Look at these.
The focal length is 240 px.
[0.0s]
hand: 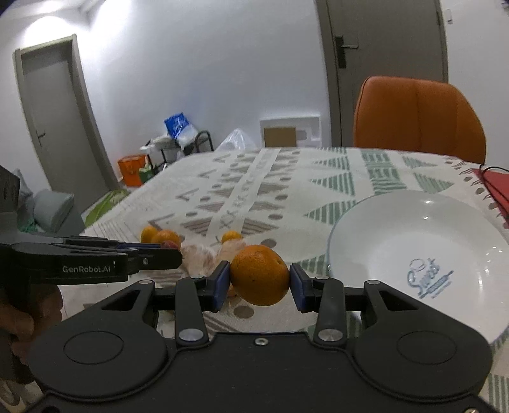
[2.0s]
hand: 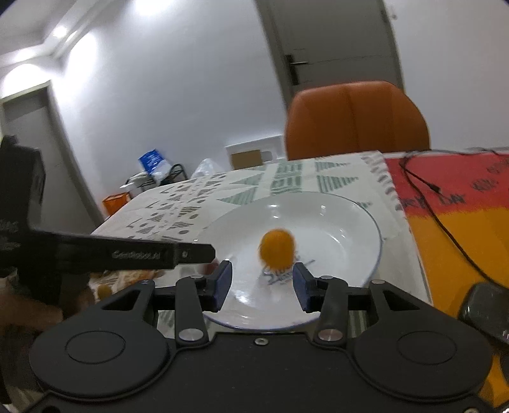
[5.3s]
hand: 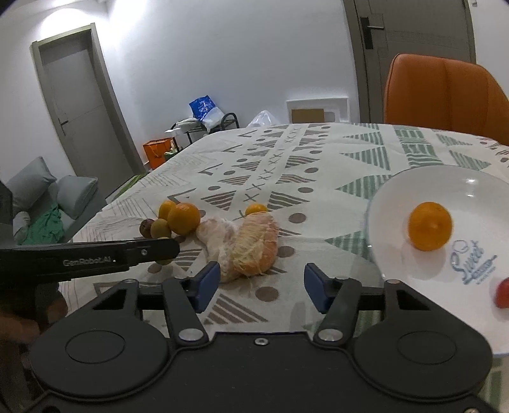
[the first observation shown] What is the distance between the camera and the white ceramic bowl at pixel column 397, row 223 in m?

0.236

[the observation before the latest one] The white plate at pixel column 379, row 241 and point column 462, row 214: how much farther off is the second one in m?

0.043

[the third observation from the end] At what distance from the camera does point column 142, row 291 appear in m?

0.078

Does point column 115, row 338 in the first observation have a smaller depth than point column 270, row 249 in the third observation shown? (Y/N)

Y

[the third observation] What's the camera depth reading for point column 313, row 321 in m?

0.149

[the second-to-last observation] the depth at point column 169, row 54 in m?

1.507

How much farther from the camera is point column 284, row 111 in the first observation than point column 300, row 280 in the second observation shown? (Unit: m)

1.512

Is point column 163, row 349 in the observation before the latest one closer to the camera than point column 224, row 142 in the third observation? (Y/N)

Y

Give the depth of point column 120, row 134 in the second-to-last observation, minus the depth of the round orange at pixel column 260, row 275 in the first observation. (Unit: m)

1.861

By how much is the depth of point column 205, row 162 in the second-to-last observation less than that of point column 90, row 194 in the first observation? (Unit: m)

0.436

